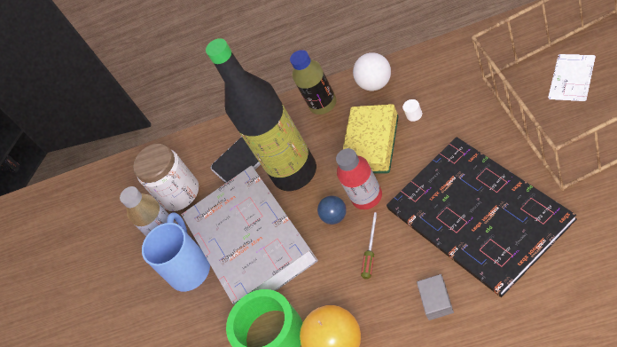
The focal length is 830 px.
From where this photo was taken, how far away is the block @ (434, 297), in m?
Answer: 1.10
how far away is the cap @ (412, 110) from the camera in this shot
(Unit: m)
Answer: 1.29
Given 2 m, is the card @ (572, 77) nearer the camera than that? Answer yes or no.
Answer: Yes
does the ball @ (371, 71) exceed 2 m in distance from the camera
Answer yes or no.
Answer: No
Find the difference in distance from the camera, point (236, 168) versus point (341, 296). (Unit: m)
Answer: 0.19
Estimate depth: point (557, 157). (Unit: m)
Answer: 1.09
i need the depth for point (368, 169)
(Unit: m)
Answer: 1.19
